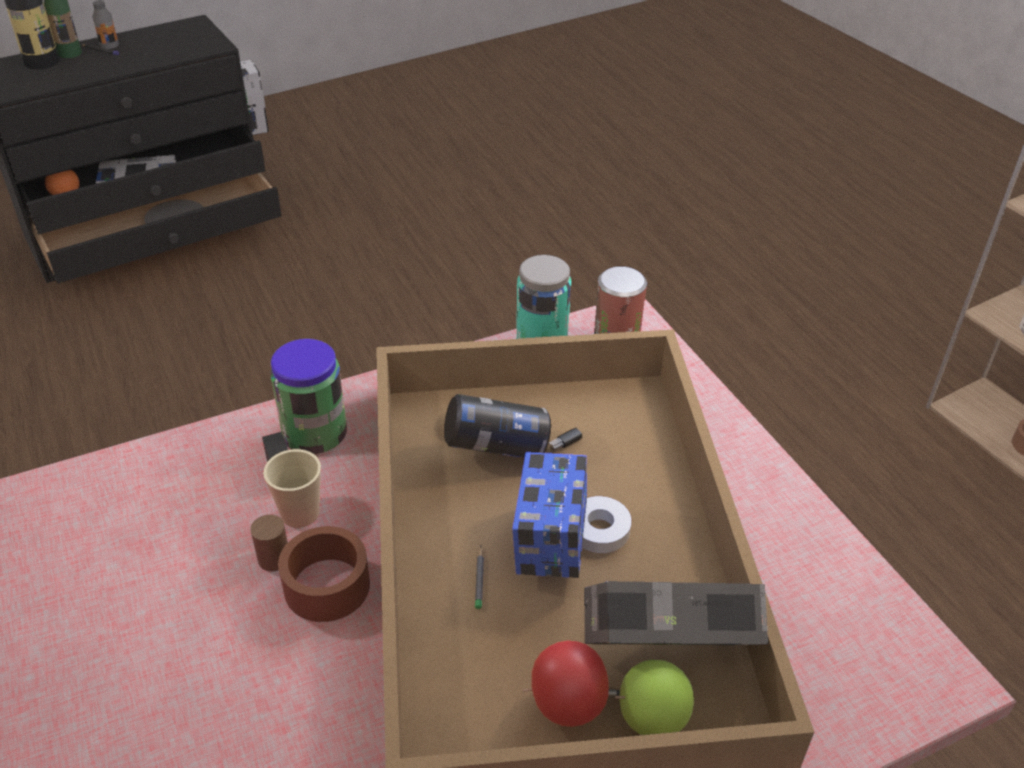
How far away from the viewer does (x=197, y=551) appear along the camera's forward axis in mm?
1240

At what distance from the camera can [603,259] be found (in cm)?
307.0

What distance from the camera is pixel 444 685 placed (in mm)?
1109

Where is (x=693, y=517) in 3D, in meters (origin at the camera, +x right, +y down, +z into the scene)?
(0.219, 0.161, 1.284)

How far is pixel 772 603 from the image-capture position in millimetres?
1195

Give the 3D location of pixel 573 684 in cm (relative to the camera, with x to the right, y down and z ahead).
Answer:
(5.9, 29.0, 102.5)

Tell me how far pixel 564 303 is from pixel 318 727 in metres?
0.638

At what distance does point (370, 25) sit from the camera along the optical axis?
151.62 inches

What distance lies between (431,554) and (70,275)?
192.2 cm

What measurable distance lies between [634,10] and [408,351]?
3404mm

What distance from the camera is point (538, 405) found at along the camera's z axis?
1.428 metres

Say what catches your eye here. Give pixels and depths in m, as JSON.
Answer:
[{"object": "jar", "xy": [543, 298], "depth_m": 1.412}, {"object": "plug", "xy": [566, 439], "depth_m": 1.363}]

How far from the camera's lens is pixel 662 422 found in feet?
4.613

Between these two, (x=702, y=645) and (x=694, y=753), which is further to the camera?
(x=702, y=645)

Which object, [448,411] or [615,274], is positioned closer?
[448,411]

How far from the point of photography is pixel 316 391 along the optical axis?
1285 mm

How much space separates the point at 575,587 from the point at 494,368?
13.88 inches

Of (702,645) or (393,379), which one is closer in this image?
(702,645)
